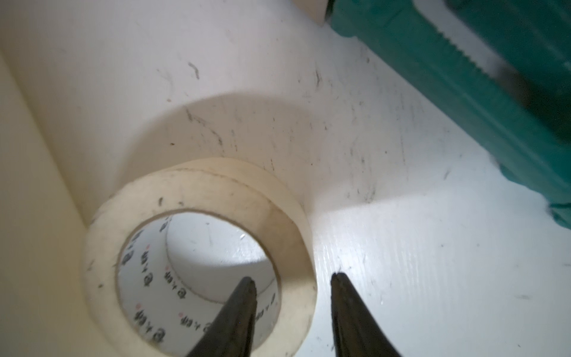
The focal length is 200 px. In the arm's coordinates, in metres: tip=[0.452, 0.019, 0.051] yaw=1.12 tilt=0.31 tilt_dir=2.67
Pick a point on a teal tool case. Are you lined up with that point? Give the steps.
Teal tool case: pixel (443, 67)
Spot straight below the gripper: (290, 289)
Offset right in the image ≈ 0.059 m
Offset up in the image ≈ 0.092 m
Image right, in the arm's axes = (cos(yaw), sin(yaw)) = (cos(1.12), sin(1.12)) = (0.436, 0.900)
Image up, in the arm's axes = (-sin(yaw), cos(yaw)) = (-0.900, 0.436)
Move = offset right * image right + offset up * image up = 0.059 * (0.436, 0.900) + 0.092 * (-0.900, 0.436) = (-0.057, 0.093) m
Target = tip + move = (0.452, 0.019) + (-0.057, 0.093) = (0.395, 0.112) m
Distance to move = sqrt((-0.057)^2 + 0.093^2) = 0.109 m
Lined up (within 0.02 m)? 0.109 >= 0.02, so no
